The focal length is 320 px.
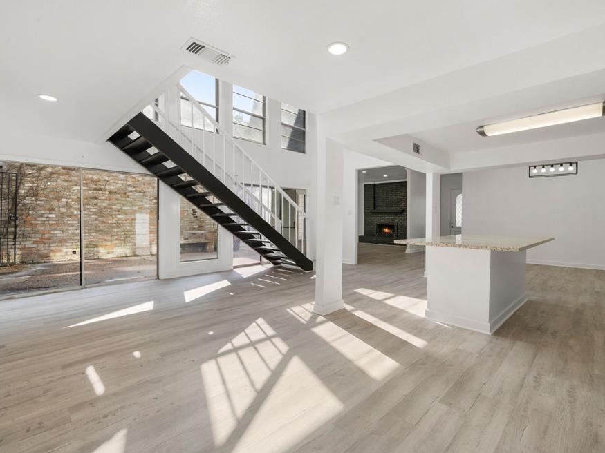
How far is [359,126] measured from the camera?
3431 millimetres

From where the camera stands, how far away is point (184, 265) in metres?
6.22

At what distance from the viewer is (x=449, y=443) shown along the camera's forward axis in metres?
1.63

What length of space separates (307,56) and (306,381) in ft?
8.10

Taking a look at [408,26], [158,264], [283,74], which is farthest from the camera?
[158,264]

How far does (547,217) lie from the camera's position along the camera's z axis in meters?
7.28

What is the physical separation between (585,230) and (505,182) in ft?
6.45

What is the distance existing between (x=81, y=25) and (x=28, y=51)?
0.68m

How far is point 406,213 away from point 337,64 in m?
9.90

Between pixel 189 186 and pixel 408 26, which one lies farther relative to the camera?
pixel 189 186

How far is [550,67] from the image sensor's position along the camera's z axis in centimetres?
218

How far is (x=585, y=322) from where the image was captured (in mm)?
3447

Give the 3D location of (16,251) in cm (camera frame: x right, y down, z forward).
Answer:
(-456, 40, 526)

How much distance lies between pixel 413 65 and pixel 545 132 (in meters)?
3.61

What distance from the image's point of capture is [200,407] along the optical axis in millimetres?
2002

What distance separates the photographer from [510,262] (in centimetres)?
381

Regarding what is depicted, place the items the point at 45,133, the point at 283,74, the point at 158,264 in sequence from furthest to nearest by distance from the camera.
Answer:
the point at 158,264, the point at 45,133, the point at 283,74

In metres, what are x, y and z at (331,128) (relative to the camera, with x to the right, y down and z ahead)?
(0.35, -1.18, 3.77)

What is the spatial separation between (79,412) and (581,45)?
157 inches

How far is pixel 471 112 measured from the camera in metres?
2.80

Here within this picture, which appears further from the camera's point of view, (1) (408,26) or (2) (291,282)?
(2) (291,282)

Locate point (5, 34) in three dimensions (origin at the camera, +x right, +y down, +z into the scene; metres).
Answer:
(-1.96, -1.27, 2.15)

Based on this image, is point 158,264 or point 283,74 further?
point 158,264
